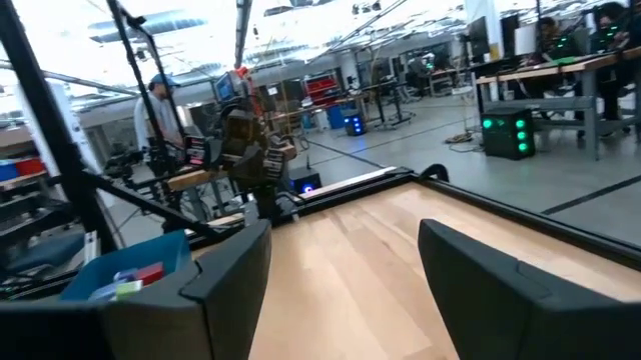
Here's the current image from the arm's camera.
Q1. Would you say pixel column 306, row 28 is behind pixel column 339, row 175, depth-wise, from the camera's view? True or false?
A1. True

Q2. Would you say pixel column 499, row 242 lies more than 0.3 m from where the camera is? True or false?
A2. True

Q3. Can you tell me whether pixel column 262, row 27 or pixel column 347, row 129 is closer to the camera? Answer in a sentence.
A3. Pixel column 262, row 27 is closer to the camera.

Q4. Is pixel column 372, row 126 more distant from the camera than 5 m? True or false?
A4. True

Q5. Estimate the camera's range to pixel column 544, row 142. (in m) Round it. Tell me briefly.
A5. 3.6 m, roughly.

Q6. Can you measure pixel column 262, row 27 to pixel column 499, row 242? (in m) Round it. Tell me briefly.
A6. About 5.5 m.

